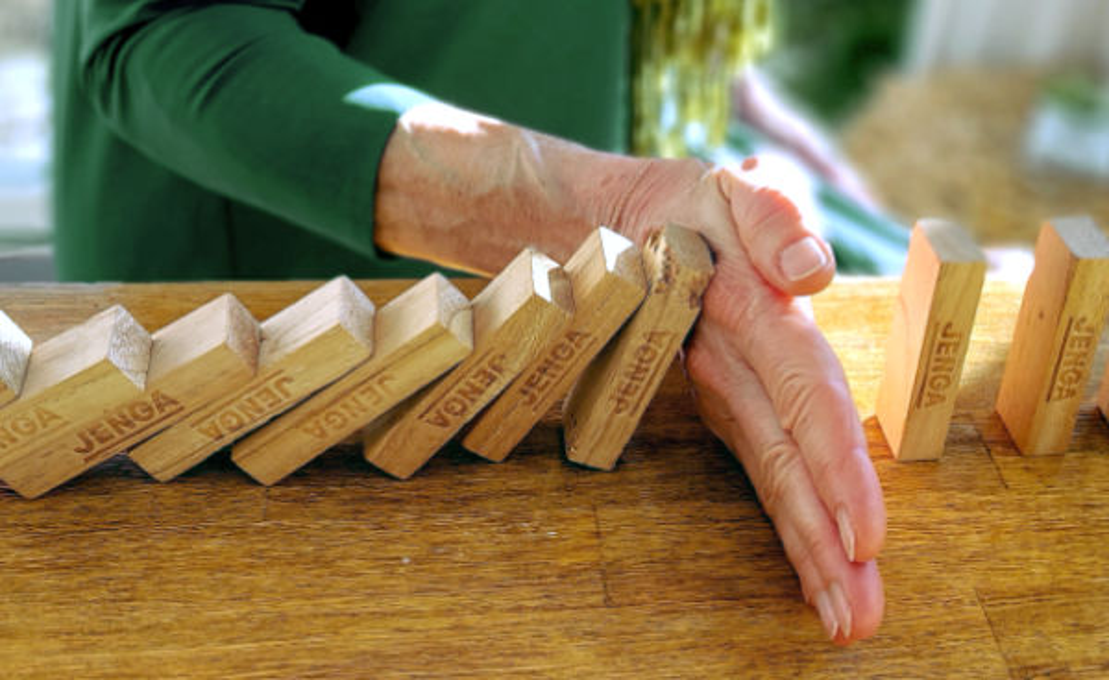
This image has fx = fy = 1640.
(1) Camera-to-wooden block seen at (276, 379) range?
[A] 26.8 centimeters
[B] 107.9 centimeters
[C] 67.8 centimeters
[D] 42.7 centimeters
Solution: [D]
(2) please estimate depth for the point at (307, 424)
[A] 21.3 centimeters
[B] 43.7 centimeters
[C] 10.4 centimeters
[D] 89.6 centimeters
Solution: [B]
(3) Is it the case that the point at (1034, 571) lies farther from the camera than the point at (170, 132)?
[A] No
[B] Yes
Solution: [A]
